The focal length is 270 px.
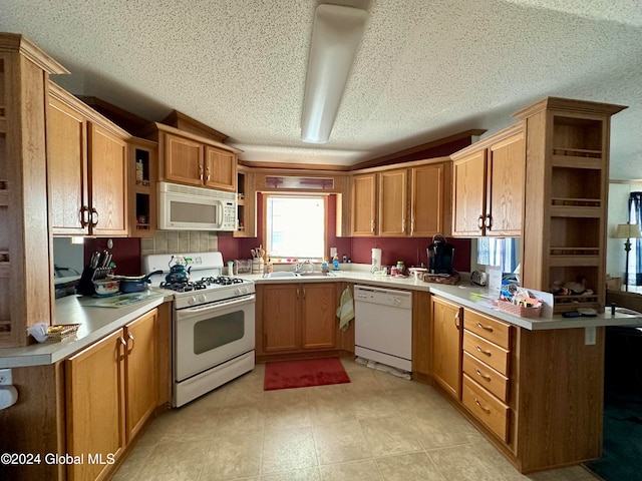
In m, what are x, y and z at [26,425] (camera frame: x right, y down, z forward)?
(-1.22, 0.77, 1.12)

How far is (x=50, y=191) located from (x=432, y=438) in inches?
104

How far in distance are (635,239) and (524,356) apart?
5831 mm

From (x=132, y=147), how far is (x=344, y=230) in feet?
7.67

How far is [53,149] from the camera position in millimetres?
1483

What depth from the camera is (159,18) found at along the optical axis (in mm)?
1306

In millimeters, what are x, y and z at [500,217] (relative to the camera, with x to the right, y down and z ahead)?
(1363, -172, 2068)

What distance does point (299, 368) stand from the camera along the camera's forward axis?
2.84 metres

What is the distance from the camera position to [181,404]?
6.98 feet

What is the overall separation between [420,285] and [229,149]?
2350 mm

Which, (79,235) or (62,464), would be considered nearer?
(62,464)

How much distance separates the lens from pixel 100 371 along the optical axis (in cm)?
142

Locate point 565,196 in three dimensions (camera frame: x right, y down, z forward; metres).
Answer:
(1.57, -0.28, 1.74)

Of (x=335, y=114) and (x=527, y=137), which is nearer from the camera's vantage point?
(x=527, y=137)

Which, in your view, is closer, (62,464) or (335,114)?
(62,464)

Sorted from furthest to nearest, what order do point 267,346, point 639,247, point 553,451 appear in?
1. point 639,247
2. point 267,346
3. point 553,451

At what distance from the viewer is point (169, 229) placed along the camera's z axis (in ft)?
7.91

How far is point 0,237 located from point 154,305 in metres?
0.96

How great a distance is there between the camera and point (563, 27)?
1.32m

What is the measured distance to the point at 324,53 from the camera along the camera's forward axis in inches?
56.5

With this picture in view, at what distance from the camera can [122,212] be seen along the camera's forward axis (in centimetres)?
210

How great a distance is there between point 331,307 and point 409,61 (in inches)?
93.3

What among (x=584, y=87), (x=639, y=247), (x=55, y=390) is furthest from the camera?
(x=639, y=247)
